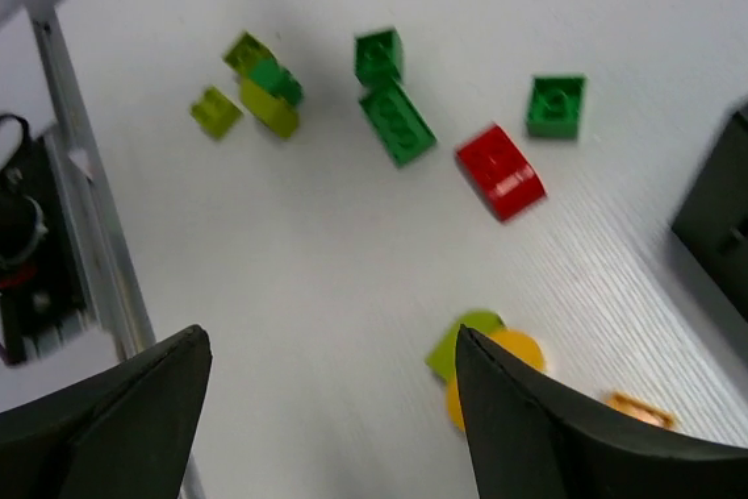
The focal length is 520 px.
Q: With 12 o'clock as straight ahead, which is closer to the direction of the dark green brick @ (554, 116) for a viewer at the camera looking where it looks: 3 o'clock or 9 o'clock? Answer in JSON.
A: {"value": "3 o'clock"}
Q: From which side should air be blown at the black box @ (723, 221) to move it away from the photo's middle, left or right? Answer in JSON.
A: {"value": "left"}
Q: If an object sitting exactly at the photo's centre swapped places with the black box @ (723, 221), which way would that object move, left or right? Answer in JSON.
A: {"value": "right"}
